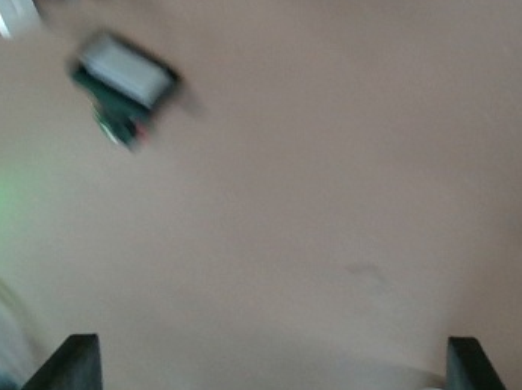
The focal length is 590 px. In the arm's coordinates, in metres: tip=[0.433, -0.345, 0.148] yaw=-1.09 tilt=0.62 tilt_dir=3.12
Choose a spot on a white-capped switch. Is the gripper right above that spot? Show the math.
White-capped switch: pixel (126, 79)
Where the gripper would land: (392, 94)
Error right in the image ≈ -0.134 m
Error up in the image ≈ 0.000 m
Image right, in the arm's axes = (cos(yaw), sin(yaw)) = (cos(-1.09), sin(-1.09)) = (0.462, -0.887)
Image up, in the arm's axes = (-sin(yaw), cos(yaw)) = (0.887, 0.462)
Move = error right · image right + error up · image up = -0.134 · (0.462, -0.887) + 0.000 · (0.887, 0.462) = (-0.062, 0.119) m
Goal = tip + move = (0.433, -0.345) + (-0.062, 0.119) = (0.371, -0.226) m
Distance to move = √((-0.062)² + 0.119²) = 0.134 m
Lined up (within 0.02 m)? 0.134 ≥ 0.02, so no
